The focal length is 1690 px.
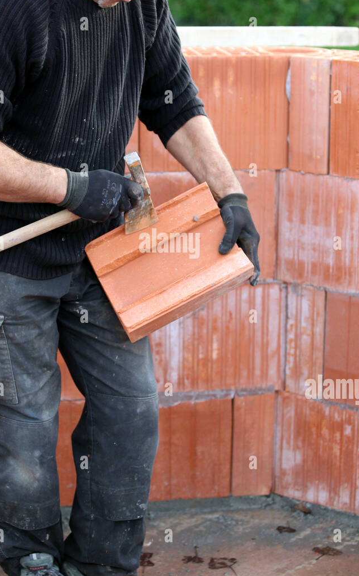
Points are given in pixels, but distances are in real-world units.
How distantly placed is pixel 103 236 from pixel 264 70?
5.34ft

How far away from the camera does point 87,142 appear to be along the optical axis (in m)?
4.96

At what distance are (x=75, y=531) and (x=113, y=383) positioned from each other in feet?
2.07

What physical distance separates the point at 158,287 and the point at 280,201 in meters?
1.65

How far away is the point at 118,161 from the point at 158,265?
35 centimetres

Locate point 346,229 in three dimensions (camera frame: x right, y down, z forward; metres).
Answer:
(0.64, -0.23, 6.51)

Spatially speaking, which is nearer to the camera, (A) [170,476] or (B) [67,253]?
(B) [67,253]

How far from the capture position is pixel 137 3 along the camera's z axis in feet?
16.5

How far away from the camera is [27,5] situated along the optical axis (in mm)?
4389

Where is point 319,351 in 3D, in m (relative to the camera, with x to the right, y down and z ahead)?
(0.56, 0.26, 6.82)

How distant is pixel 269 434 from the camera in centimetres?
716

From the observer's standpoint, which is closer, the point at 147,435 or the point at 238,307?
the point at 147,435

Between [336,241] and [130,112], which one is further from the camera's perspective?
[336,241]

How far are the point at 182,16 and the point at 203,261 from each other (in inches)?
946

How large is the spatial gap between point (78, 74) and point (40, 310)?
2.50 ft

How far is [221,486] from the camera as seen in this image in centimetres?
717

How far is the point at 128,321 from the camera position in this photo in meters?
5.05

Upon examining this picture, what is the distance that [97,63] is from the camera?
481 centimetres

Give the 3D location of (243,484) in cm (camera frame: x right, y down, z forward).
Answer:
(27, 84, 718)

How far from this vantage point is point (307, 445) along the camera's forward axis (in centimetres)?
703

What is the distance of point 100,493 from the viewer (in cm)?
546
